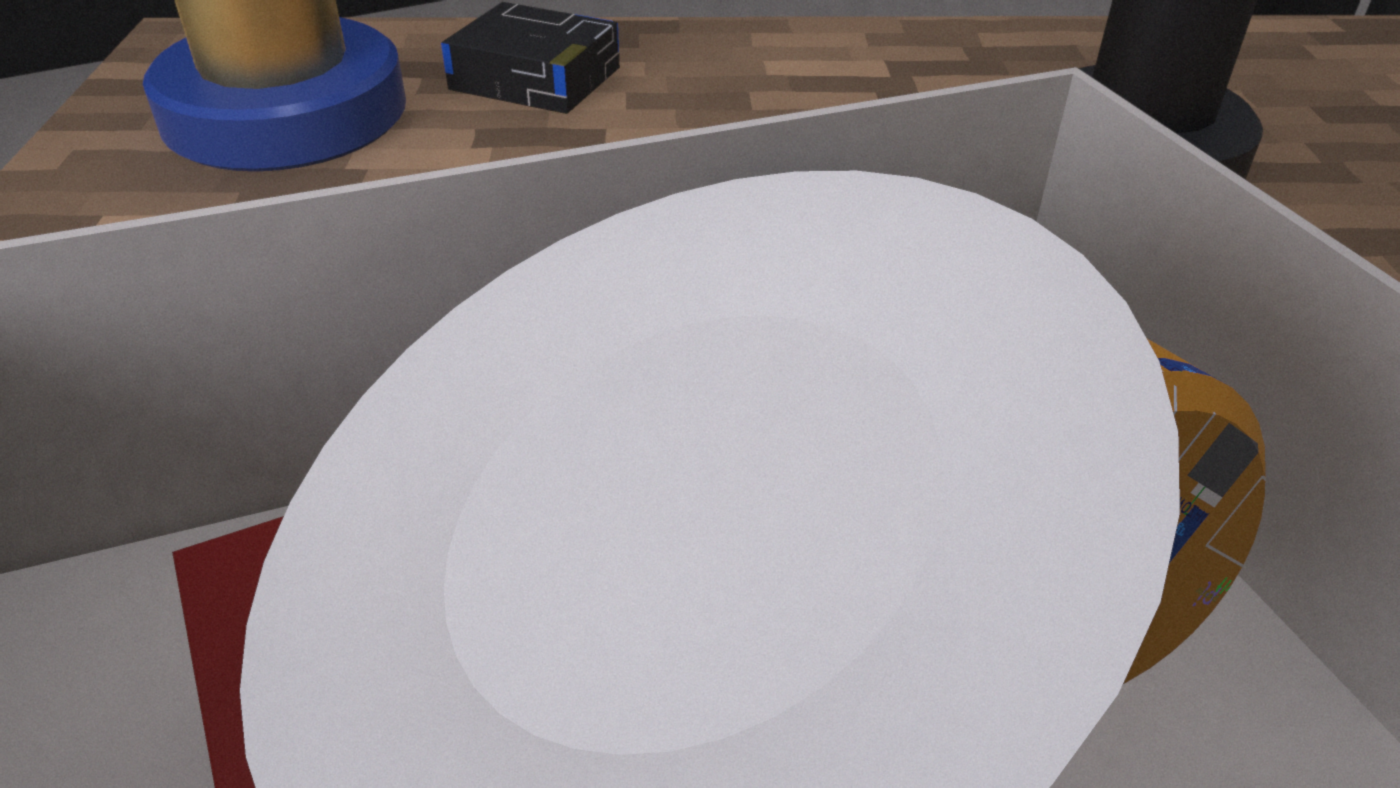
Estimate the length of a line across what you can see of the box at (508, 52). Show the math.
Physical span ≈ 10.2 cm
Edge pixels: (442, 41), (615, 71)
Span in the image = √((615 - 442)² + (71 - 41)²) = 176 px
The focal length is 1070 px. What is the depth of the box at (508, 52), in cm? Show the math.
Distance from the camera = focal length · physical span / span in the image = 1070 · 10.2 / 176 = 62.0 cm
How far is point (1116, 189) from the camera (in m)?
0.372
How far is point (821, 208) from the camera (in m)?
0.273
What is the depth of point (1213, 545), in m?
0.242
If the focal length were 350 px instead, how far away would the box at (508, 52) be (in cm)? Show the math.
Distance from the camera = focal length · physical span / span in the image = 350 · 10.2 / 176 = 20.3 cm
